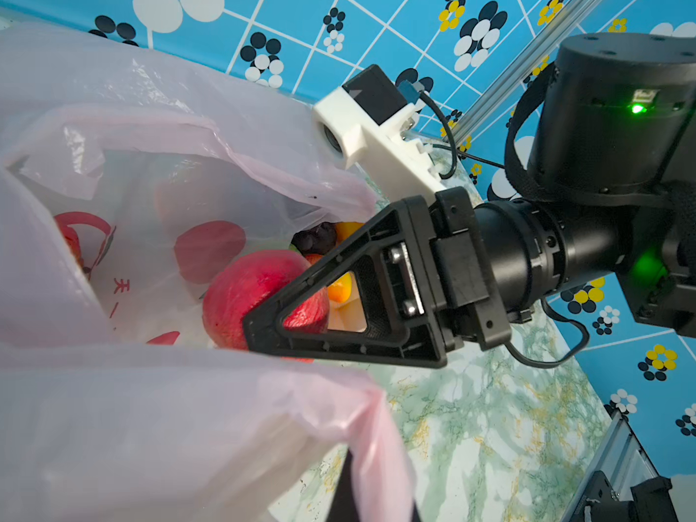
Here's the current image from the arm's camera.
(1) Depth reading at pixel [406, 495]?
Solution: 0.067 meters
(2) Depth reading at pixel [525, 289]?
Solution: 0.158 meters
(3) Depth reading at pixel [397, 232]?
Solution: 0.134 meters
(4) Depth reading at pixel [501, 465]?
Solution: 0.434 meters
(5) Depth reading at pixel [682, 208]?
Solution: 0.134 meters
